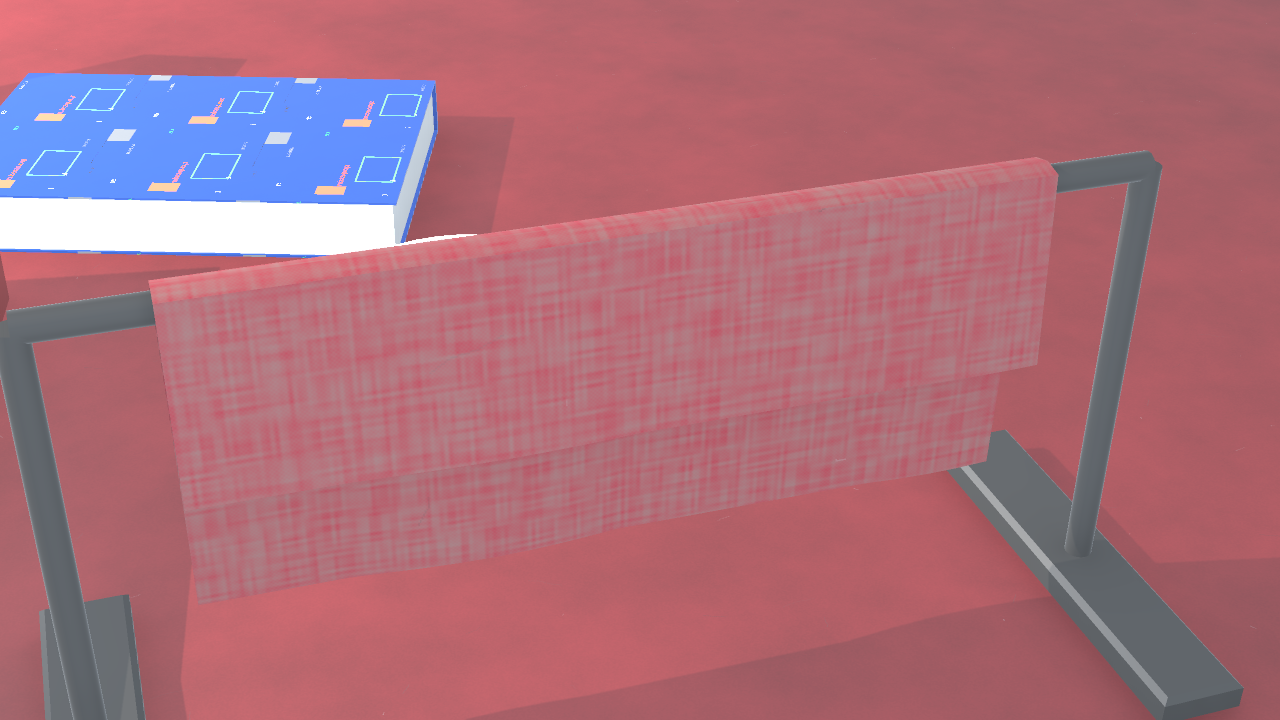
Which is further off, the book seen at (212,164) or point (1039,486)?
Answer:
the book seen at (212,164)
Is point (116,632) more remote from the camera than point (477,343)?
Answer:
yes
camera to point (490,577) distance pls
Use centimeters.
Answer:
62.9 cm
